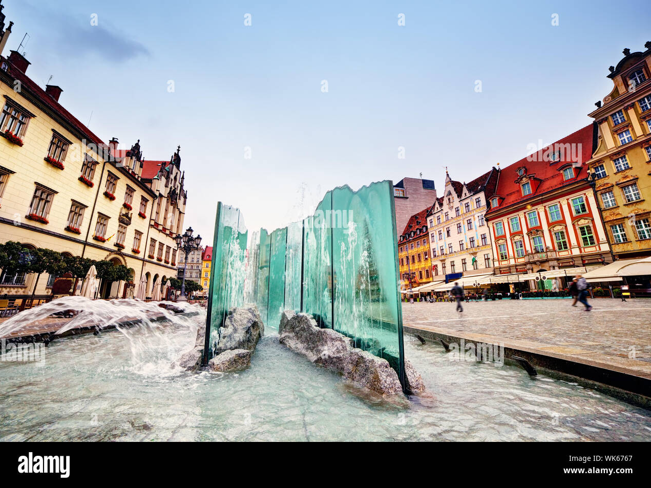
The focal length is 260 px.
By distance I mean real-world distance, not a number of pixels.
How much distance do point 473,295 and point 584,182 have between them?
50.8 feet

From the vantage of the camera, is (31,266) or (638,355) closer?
(638,355)

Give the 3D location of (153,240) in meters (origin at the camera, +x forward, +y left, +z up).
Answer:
(29.29, 19.35, 0.34)

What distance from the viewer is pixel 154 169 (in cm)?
3387

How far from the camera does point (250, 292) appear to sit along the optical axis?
14.0m

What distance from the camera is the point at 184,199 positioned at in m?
39.0

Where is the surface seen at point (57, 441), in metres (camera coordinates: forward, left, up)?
(2.19, 2.26, -1.67)

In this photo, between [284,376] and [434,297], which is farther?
[434,297]

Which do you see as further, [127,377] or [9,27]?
[9,27]

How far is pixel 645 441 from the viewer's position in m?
2.29

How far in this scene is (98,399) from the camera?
3147 mm

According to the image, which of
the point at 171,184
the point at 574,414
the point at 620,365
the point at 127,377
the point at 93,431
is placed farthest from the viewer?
the point at 171,184

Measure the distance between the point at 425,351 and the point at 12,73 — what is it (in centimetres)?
2531

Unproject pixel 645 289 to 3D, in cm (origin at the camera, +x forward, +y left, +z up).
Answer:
(1815, -2238, -319)

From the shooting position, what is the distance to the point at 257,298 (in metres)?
13.0

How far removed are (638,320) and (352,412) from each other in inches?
436

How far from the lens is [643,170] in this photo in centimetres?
2176

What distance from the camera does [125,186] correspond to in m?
23.9

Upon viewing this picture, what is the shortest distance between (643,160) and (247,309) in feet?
110

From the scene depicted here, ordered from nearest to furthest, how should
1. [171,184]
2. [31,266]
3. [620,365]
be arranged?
1. [620,365]
2. [31,266]
3. [171,184]

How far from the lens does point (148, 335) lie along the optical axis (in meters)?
8.83

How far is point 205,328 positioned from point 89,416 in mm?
2848

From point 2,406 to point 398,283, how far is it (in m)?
4.91
